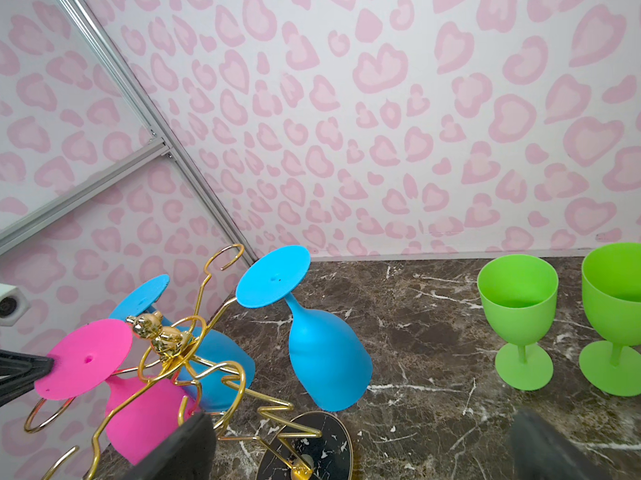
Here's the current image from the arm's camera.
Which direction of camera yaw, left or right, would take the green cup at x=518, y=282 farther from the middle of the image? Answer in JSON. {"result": "left"}
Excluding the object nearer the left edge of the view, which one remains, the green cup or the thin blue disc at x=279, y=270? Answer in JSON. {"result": "the green cup"}
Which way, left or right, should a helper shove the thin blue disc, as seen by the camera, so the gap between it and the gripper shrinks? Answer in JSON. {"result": "right"}
